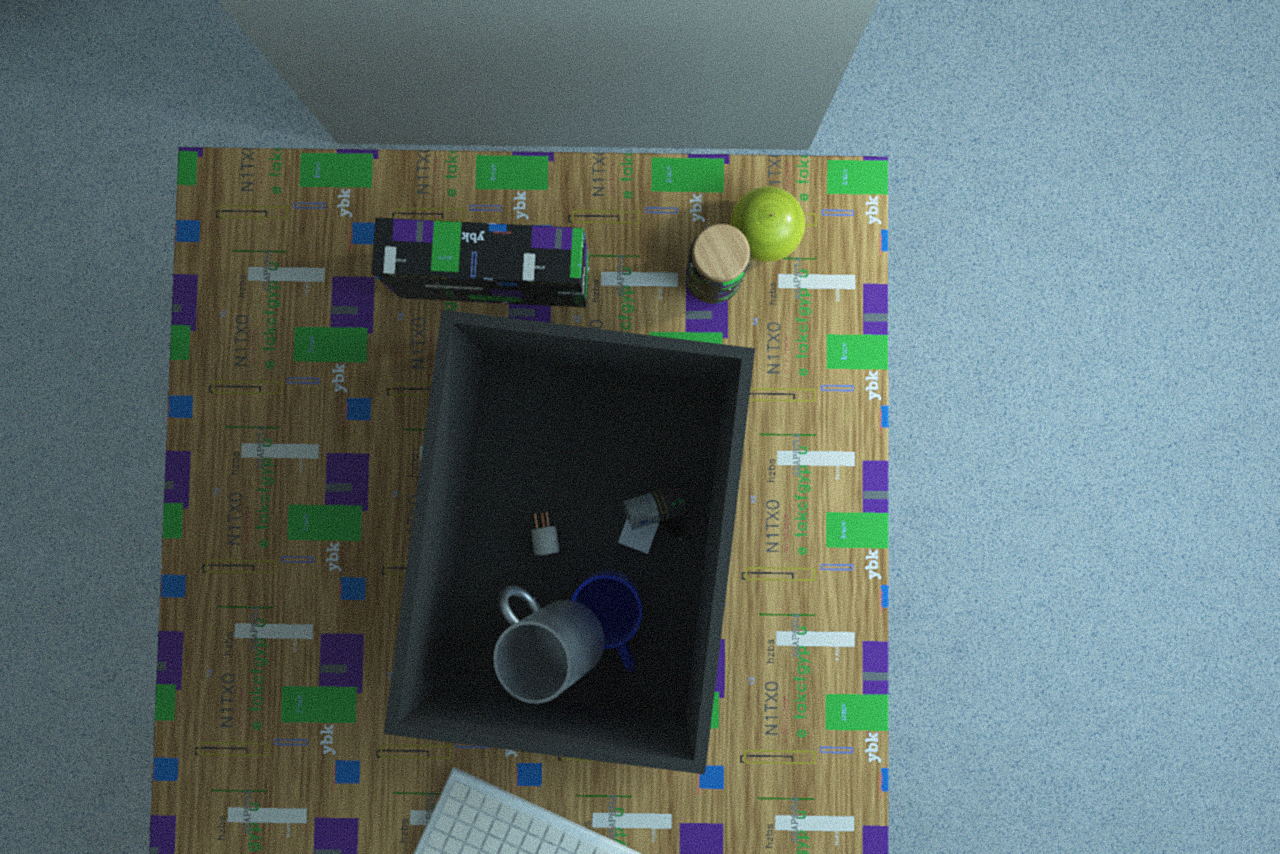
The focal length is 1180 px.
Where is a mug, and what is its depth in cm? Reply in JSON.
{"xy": [539, 652], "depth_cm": 121.9}
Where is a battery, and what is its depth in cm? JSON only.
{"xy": [654, 507], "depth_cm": 125.8}
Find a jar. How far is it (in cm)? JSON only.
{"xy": [717, 263], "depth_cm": 120.8}
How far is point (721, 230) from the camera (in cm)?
121.0
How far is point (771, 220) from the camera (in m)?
1.269
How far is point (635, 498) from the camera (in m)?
1.266
